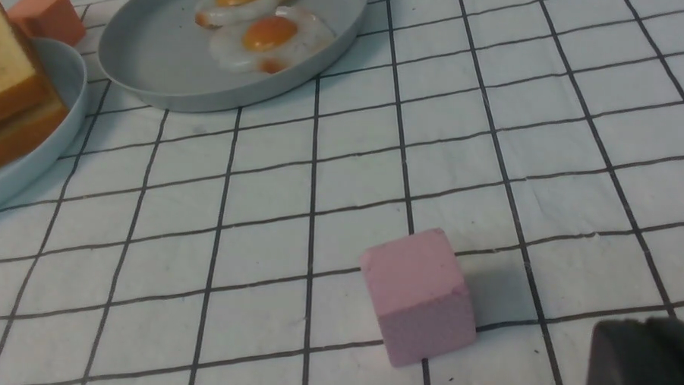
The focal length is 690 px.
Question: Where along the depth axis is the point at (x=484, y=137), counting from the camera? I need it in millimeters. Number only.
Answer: 350

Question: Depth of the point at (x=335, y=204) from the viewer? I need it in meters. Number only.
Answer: 0.340

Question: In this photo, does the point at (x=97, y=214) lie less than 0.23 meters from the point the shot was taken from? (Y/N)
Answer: N

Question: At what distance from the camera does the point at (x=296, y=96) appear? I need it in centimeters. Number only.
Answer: 41.5

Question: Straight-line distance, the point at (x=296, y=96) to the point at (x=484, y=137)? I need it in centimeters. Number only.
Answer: 12.3

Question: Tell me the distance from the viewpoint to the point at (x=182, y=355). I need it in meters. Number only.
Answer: 0.295

